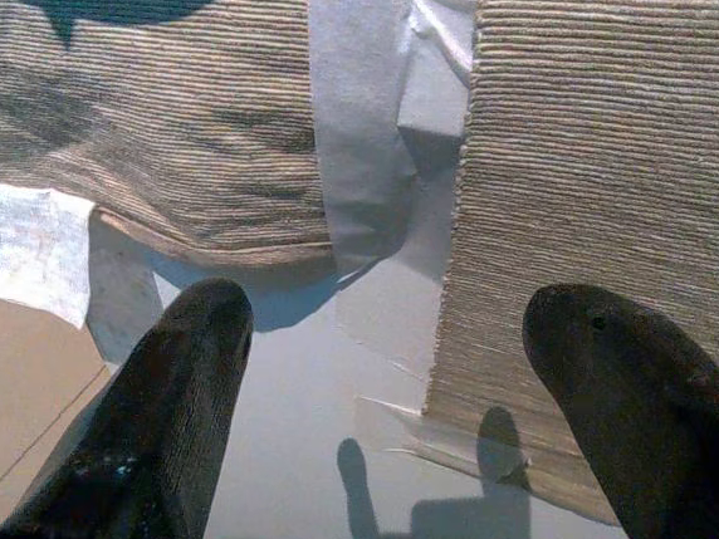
Measured from the camera, point <681, 480> is 6.5 cm away.
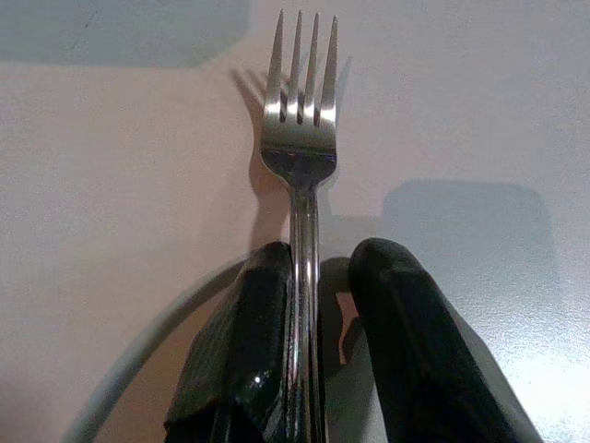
Measured from the camera, the fork @ <300, 138> is 11.6 cm away.
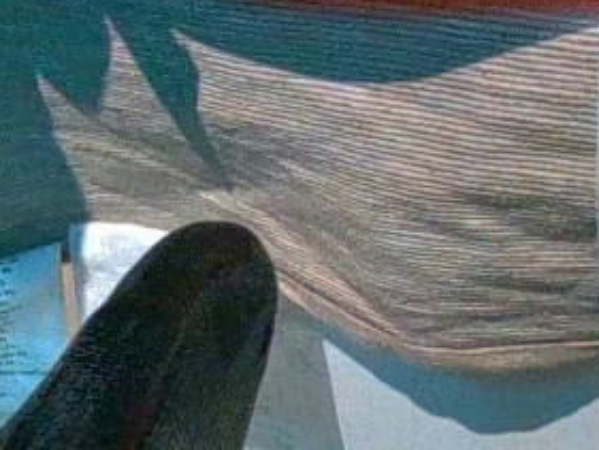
Measured from the camera, the striped grey cloth @ <401, 190> is 16.4 cm away.
